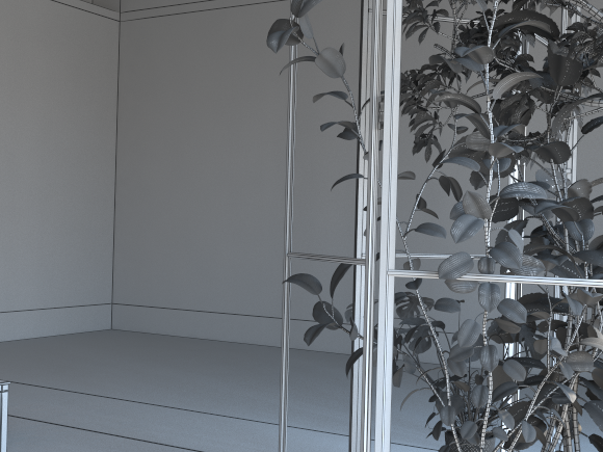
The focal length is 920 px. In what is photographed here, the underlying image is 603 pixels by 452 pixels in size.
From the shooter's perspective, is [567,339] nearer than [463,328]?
No

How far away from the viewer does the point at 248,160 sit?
10.2 m

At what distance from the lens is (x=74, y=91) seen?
1048 centimetres

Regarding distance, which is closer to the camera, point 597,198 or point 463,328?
point 463,328

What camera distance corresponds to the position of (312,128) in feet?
32.2

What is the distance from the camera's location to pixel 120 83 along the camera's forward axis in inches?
438

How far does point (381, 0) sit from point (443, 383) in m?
1.66

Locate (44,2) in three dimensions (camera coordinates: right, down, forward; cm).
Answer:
(-284, -247, 1004)

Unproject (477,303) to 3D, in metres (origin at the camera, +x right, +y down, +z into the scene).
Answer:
(1.67, 0.74, 8.92)

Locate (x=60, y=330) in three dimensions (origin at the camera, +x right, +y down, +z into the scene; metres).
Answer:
(-2.75, 1.20, 10.37)

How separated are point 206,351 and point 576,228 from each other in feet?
21.6

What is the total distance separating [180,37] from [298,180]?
7.67 ft

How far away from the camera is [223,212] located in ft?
34.0

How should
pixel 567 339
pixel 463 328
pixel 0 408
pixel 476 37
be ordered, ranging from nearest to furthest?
pixel 463 328, pixel 567 339, pixel 476 37, pixel 0 408

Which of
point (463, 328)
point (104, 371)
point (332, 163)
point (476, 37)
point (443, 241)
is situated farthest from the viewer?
point (332, 163)

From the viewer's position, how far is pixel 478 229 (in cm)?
270

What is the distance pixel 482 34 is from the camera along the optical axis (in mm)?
3776

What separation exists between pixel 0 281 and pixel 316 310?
6.80 m

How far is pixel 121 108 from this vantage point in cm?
1112

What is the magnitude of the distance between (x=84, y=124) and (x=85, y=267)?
5.52 feet

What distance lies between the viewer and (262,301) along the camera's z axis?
10090mm

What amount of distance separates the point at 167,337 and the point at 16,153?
2.68 meters

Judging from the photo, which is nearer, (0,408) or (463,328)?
(463,328)
